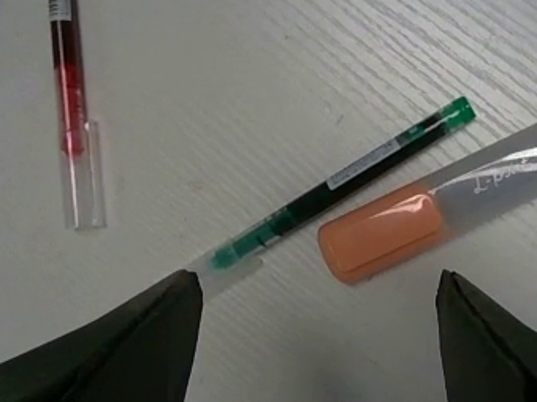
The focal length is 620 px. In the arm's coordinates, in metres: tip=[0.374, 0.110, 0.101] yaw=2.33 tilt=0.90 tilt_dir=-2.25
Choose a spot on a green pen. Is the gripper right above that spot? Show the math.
Green pen: at (336, 185)
Going straight down, the gripper lands at: (361, 264)
Gap right in the picture ≈ -0.010 m
Gap up in the picture ≈ 0.029 m
Picture right, in the arm's axes = (cos(yaw), sin(yaw)) = (cos(2.33), sin(2.33)) = (-0.688, 0.725)
Picture up, in the arm's axes = (-sin(yaw), cos(yaw)) = (-0.725, -0.688)
Move = gap right × picture right + gap up × picture up = -0.010 × (-0.688, 0.725) + 0.029 × (-0.725, -0.688) = (-0.014, -0.027) m
Goal = tip + move = (0.374, 0.110) + (-0.014, -0.027) = (0.360, 0.083) m
Distance to move = √((-0.014)² + (-0.027)²) = 0.030 m
Lined up (within 0.02 m)? 0.030 ≥ 0.02, so no
